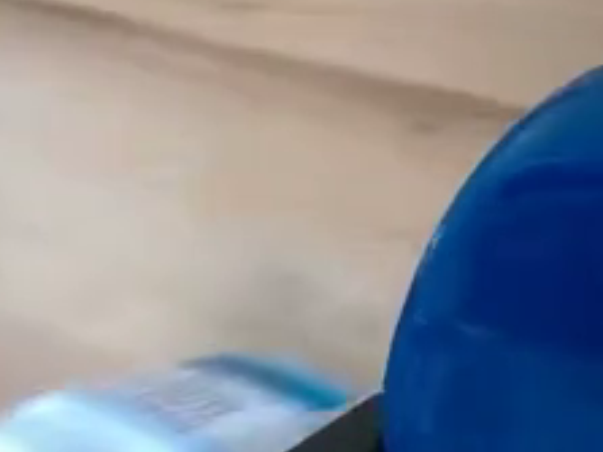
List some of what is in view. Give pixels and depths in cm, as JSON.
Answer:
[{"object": "blue bottle", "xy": [596, 342], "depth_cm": 7.9}]

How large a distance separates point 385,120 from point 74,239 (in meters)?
0.111

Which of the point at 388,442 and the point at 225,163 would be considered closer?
the point at 388,442

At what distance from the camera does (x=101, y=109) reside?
270mm

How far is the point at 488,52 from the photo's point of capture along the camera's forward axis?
0.196 m

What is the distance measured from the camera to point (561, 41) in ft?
0.607

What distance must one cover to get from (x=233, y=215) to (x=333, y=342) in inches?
1.75

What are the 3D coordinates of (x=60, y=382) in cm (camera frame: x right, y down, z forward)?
(-7.0, 4.8, 28.6)

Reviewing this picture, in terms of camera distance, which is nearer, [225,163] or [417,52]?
[417,52]

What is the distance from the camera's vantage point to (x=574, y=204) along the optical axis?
0.261ft

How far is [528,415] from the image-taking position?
81 millimetres

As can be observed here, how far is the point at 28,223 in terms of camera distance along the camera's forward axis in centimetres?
29.1

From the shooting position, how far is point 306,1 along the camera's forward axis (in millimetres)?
226

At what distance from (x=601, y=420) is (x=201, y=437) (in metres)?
0.124

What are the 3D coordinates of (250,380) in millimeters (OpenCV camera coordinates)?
(-12, 38, 224)

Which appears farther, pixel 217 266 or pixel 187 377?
pixel 217 266

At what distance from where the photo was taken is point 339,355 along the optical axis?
0.224 m

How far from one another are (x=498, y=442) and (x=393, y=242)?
0.132 m
